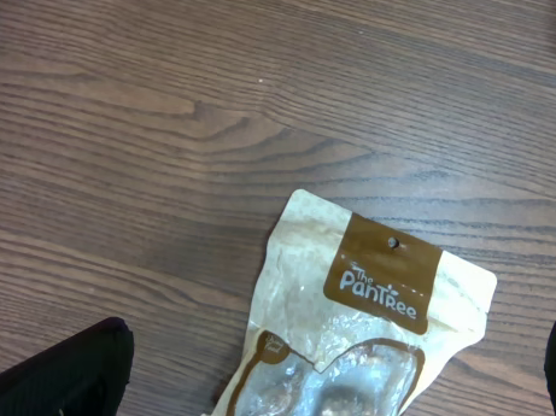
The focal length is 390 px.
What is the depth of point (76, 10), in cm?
28.6
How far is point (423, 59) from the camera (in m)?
0.292
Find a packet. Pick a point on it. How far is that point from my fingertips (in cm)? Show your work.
Where the fingertips would meet: at (330, 341), depth ≈ 9.5 cm
Packet: at (369, 309), depth ≈ 26.6 cm
Forward = object depth - fingertip depth = 26.6 - 9.5 = 17.1 cm
Right of the fingertips ≈ 2.5 cm
Down from the fingertips ≈ 3.8 cm
Total distance = √(forward² + right² + down²) = √(17.1² + 2.5² + 3.8²) = 17.7 cm
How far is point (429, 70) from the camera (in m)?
0.291
